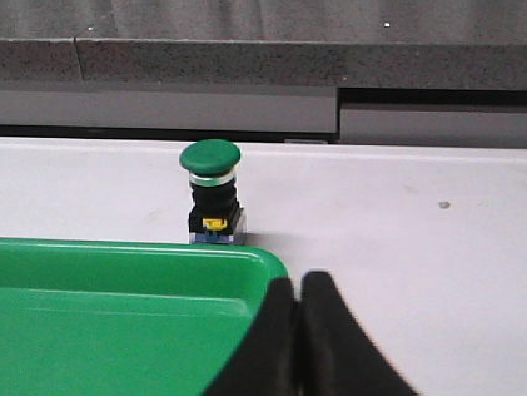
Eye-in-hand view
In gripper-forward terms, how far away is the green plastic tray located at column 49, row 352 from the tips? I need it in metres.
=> approx. 0.185 m
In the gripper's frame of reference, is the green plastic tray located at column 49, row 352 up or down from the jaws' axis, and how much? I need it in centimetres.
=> 15.3 cm down
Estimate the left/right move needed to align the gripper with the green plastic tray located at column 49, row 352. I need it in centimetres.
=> 14.0 cm left
